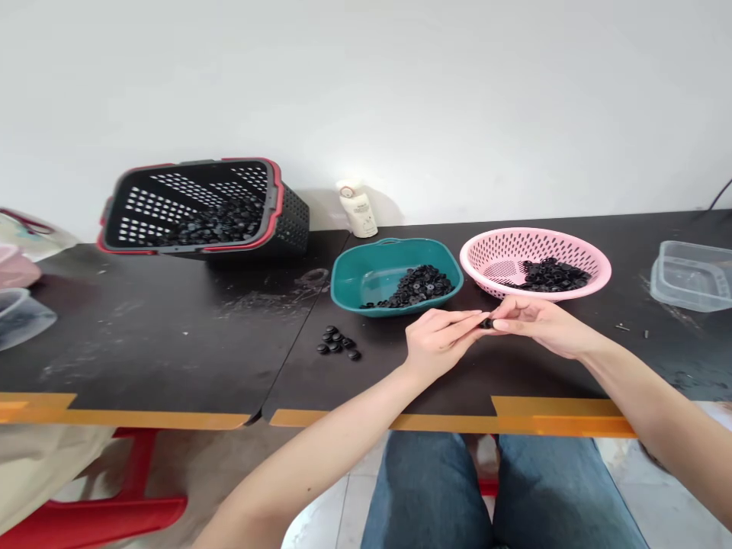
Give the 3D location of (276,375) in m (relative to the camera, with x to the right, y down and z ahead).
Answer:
(-0.130, 0.201, 0.396)

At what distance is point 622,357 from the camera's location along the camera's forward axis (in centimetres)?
20.1

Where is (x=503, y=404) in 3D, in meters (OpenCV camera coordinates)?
(0.171, 0.217, 0.274)

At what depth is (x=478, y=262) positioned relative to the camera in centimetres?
47.8

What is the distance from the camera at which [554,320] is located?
231 mm

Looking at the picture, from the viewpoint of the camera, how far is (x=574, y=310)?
0.350 meters

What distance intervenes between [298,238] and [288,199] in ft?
0.368

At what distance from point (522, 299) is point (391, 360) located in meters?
0.236

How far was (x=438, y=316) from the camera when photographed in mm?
273

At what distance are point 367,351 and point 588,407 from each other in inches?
12.16

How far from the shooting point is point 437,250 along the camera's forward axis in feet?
1.481

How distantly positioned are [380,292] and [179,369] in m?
0.353

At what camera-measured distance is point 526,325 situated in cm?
23.6

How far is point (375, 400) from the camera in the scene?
0.907 feet

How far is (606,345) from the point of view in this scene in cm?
21.0

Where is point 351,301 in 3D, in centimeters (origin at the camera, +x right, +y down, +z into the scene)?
(-2.3, 6.2, 43.7)

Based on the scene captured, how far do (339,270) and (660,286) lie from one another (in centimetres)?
55.6
